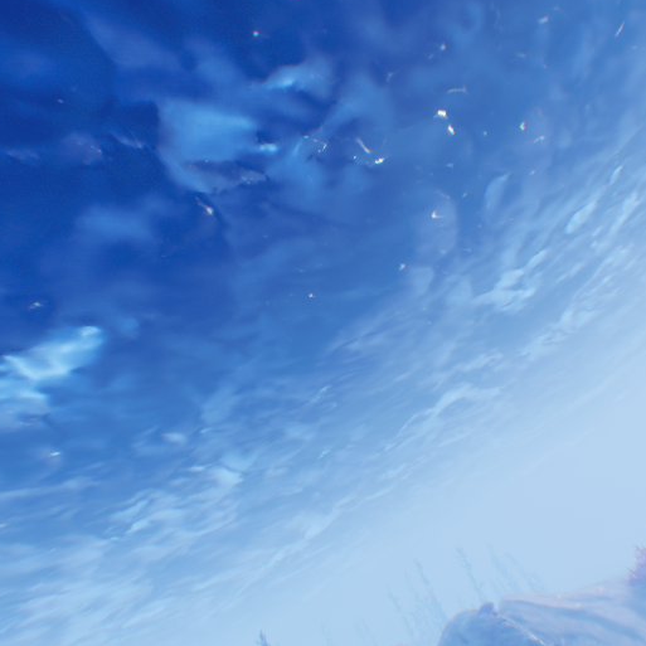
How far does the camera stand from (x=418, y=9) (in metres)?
6.79

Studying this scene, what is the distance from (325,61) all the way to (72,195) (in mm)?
4850

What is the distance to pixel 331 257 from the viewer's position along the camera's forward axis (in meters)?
10.4

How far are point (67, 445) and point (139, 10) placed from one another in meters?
10.7

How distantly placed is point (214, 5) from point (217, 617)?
1892 inches

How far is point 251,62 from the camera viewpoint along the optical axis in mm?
6286

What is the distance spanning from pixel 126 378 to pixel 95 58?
24.0 ft

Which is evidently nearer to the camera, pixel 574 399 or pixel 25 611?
pixel 25 611

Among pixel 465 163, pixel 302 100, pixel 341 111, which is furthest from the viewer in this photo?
pixel 465 163

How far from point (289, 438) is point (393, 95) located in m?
13.7

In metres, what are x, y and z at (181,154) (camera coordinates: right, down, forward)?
(-2.45, -2.94, 6.87)

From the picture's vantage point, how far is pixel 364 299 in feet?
40.6

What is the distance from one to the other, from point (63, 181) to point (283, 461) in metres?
15.4

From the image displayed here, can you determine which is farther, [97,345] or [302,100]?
[97,345]

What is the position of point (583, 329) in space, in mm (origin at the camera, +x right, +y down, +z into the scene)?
(15881, 341, 24609)

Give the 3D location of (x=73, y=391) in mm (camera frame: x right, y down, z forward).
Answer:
(-6066, 1637, 9877)

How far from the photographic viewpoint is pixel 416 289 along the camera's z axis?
13.2 m

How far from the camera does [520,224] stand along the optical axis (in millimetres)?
13153

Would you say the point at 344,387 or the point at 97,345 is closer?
the point at 97,345

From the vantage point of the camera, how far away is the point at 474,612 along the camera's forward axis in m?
13.9

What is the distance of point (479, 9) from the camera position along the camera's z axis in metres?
7.25

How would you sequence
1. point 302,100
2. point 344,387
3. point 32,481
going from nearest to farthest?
point 302,100 → point 32,481 → point 344,387

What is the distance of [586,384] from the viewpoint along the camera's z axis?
122ft
